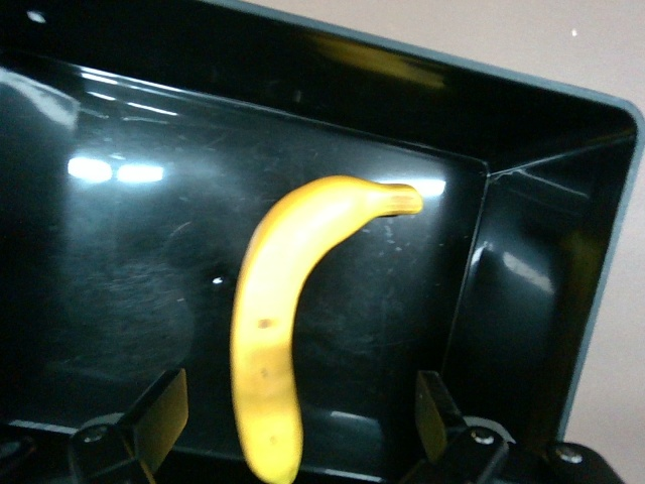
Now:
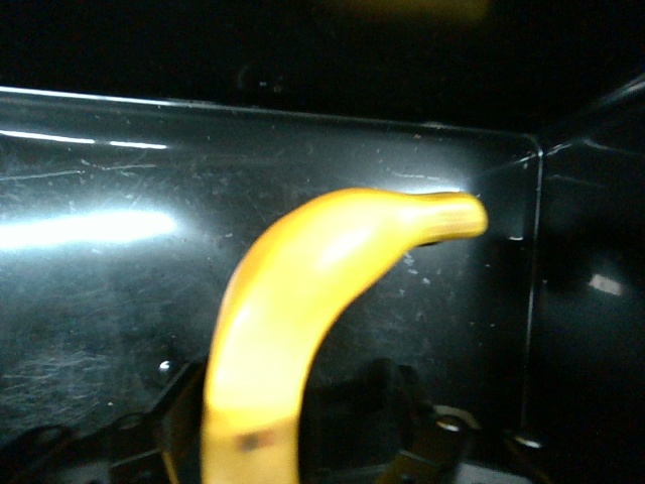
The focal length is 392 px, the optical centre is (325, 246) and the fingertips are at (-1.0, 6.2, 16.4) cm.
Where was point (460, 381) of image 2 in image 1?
[410, 318]
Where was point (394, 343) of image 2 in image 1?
[372, 287]
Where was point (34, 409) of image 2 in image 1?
[131, 296]
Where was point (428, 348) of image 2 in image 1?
[393, 293]
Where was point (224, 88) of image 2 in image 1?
[259, 94]
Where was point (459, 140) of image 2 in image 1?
[436, 157]
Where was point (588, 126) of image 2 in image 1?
[521, 162]
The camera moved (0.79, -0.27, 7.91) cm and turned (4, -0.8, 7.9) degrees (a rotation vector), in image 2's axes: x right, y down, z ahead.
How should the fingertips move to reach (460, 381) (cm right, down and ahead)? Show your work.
Match in image 1: (410, 318)
Lens distortion: small
Corrected for the turn = (410, 318) rotated by (-4, 0.8, -7.9) degrees = (428, 334)
Disparity in y = 334 - 381 = -47 px
Pixels from centre = 334 - 246 = 88 px
Depth = (focal length · move down - pixels from centre · move ahead) / disparity = (392 · (-0.27) - 88 · 7.91) / (-47) = (-105.84 - 696.08) / (-47) = -801.92 / (-47) = 17.1 cm
Right of the camera = (x - centre x) · depth / focal length = (460 - 325) · 17.1 / 392 = 5.9 cm
Down from the camera = (y - centre y) · depth / focal length = (381 - 246) · 17.1 / 392 = 5.9 cm
From the fingertips = (right, down, depth) - fingertips = (5.9, 5.9, 17.1) - (-1.0, 6.2, 16.4) = (6.9, -0.3, 0.7) cm
Between the fingers? no
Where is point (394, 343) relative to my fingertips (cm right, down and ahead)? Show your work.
Match in image 1: (372, 287)
Lens distortion: small
Corrected for the turn = (372, 287) rotated by (-4, 0.8, -7.9) degrees = (385, 308)
Disparity in y = 308 - 343 = -35 px
Pixels from centre = 308 - 246 = 62 px
Depth = (focal length · move down - pixels from centre · move ahead) / disparity = (392 · (-0.27) - 62 · 7.91) / (-35) = (-105.84 - 490.42) / (-35) = -596.26 / (-35) = 17.0 cm
Right of the camera = (x - centre x) · depth / focal length = (394 - 325) · 17.0 / 392 = 3.0 cm
Down from the camera = (y - centre y) · depth / focal length = (343 - 246) · 17.0 / 392 = 4.2 cm
From the fingertips = (right, down, depth) - fingertips = (3.0, 4.2, 17.0) - (-1.0, 6.2, 16.4) = (4.0, -2.0, 0.6) cm
Between the fingers? no
